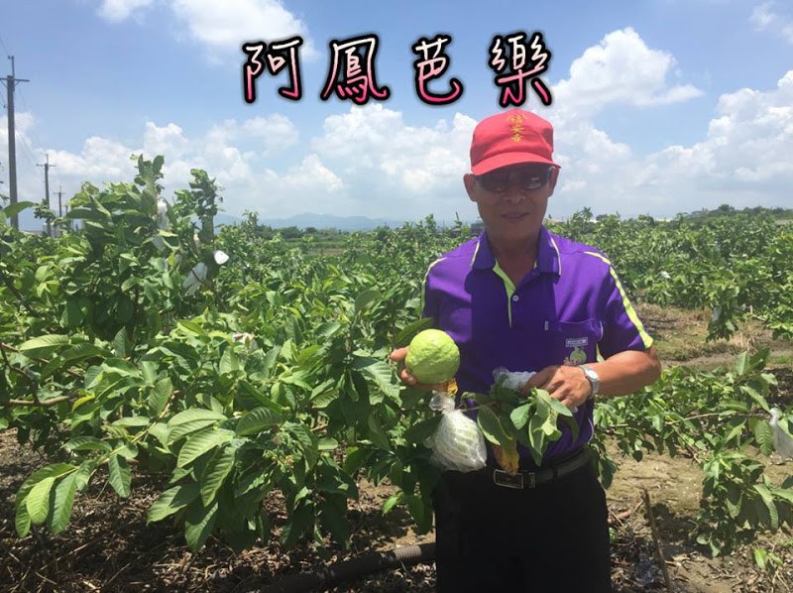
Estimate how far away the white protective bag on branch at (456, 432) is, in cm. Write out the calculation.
Endpoints: (446, 393), (446, 470)
Physical size ≈ 18.6 cm
Size in the image = 470 - 393 = 77 px
Focal length ≈ 550 px
Depth = focal length × physical size / size in the image = 550 × 18.6 / 77 = 132.9 cm
